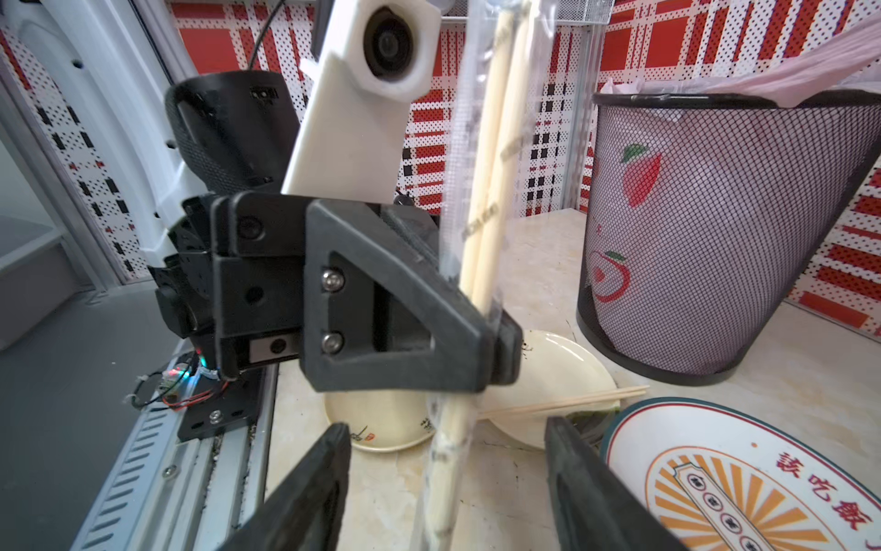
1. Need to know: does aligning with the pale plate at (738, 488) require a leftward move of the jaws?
no
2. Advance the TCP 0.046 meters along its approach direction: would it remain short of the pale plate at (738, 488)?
yes
